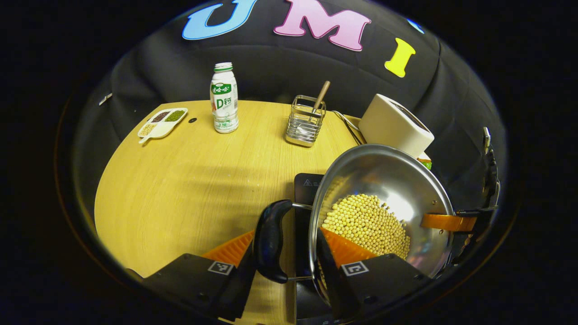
depth to pixel (179, 177) = 23.6 centimeters.
lens-to-pixel (393, 99) distance = 55.2 centimeters.
lens-to-pixel (225, 205) distance = 22.4 centimeters.
camera-nearest of pixel (247, 218) and pixel (293, 272) = Pixel (293, 272).
true distance pixel (323, 252) to pixel (179, 177) = 29.6 centimeters.
nearer to lens (pixel (323, 252) / pixel (308, 157)) = Pixel (323, 252).
